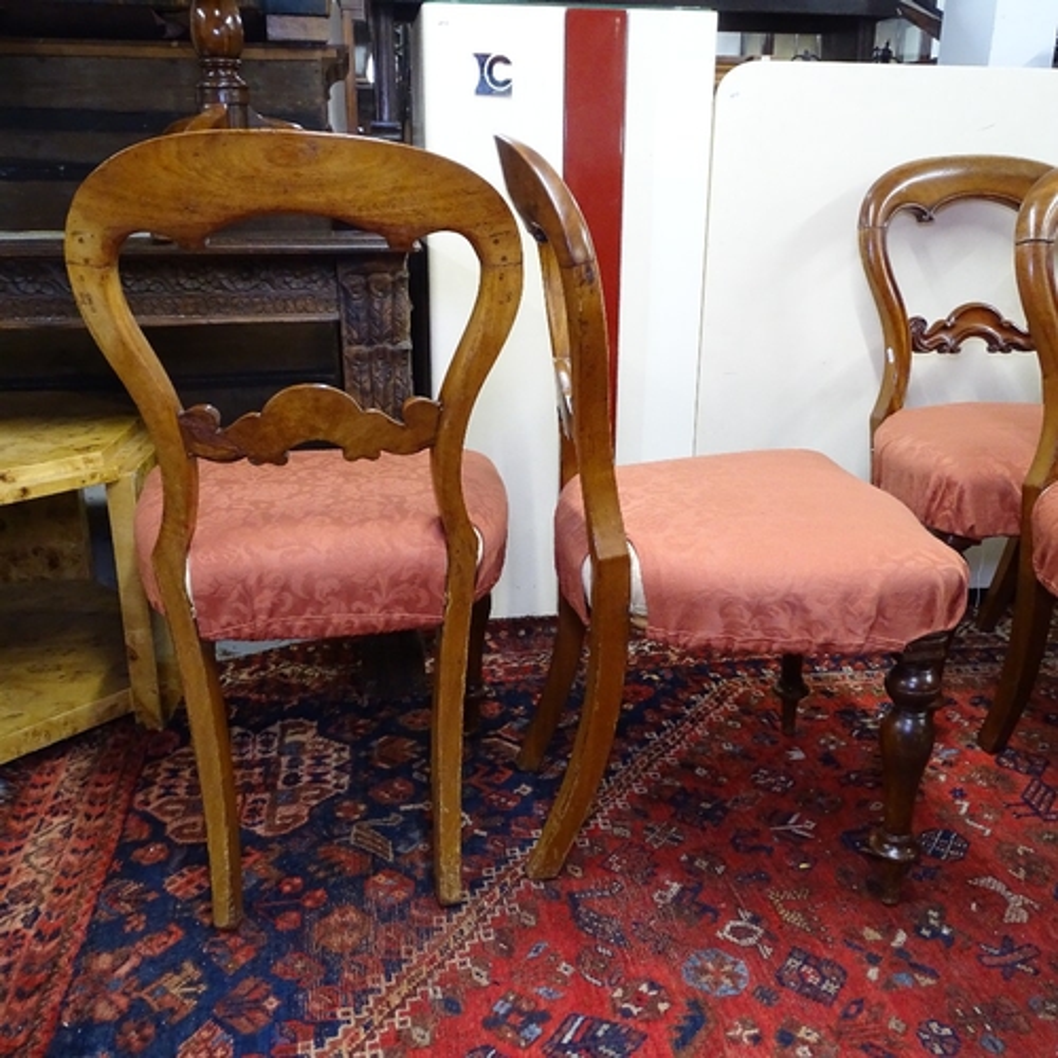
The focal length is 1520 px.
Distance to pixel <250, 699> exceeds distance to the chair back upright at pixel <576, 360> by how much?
Something like 2.3 feet.
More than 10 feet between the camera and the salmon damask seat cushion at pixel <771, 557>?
No.
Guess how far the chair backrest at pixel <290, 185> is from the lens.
Around 5.0 feet.
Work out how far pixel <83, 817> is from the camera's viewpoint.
Looks like 6.7 feet.
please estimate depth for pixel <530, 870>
Roughly 6.2 feet from the viewpoint.
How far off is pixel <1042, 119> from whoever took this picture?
About 8.0 feet from the camera.
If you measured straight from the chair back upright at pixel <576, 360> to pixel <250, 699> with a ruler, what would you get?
About 3.1 feet apart.
